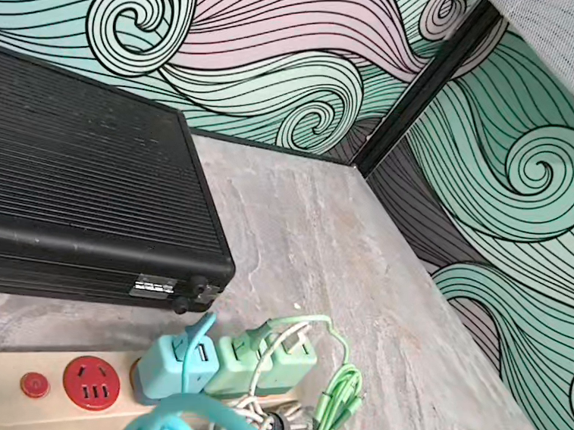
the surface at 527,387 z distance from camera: 0.745 metres.
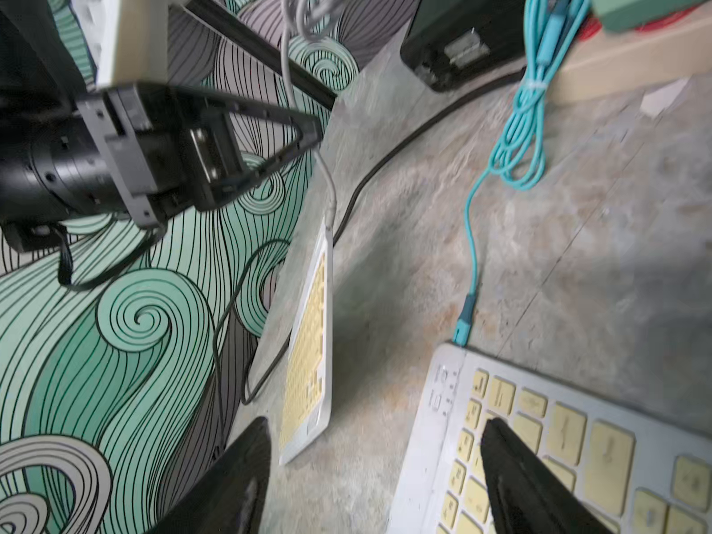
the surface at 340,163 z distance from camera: 0.498 metres.
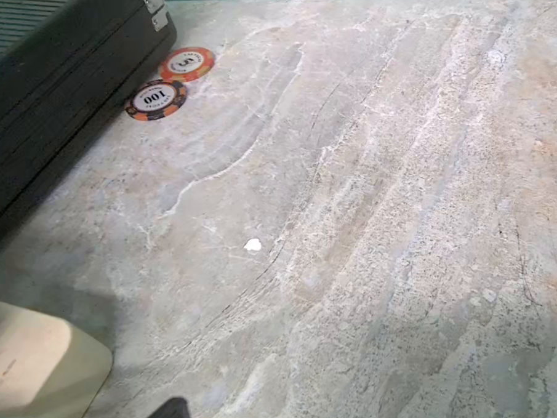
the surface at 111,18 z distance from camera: 0.295 metres.
